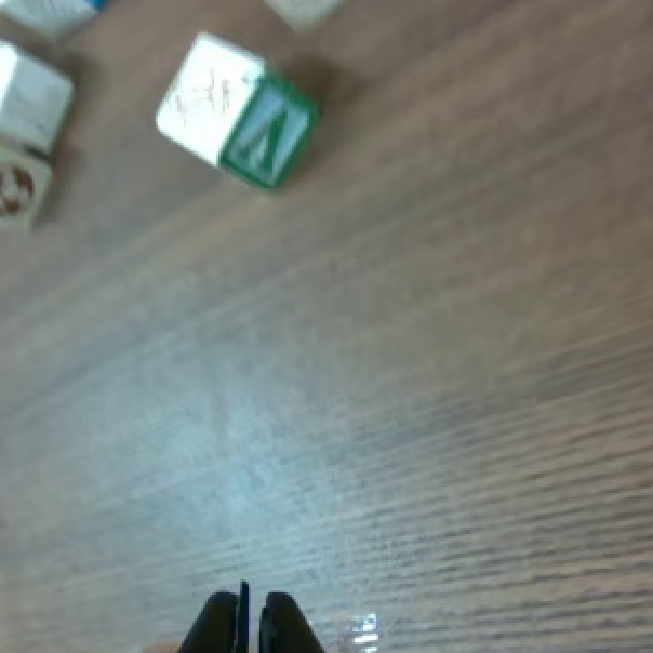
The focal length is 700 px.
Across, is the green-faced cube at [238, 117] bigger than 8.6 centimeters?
no
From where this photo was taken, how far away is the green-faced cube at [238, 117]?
~19.2 centimeters
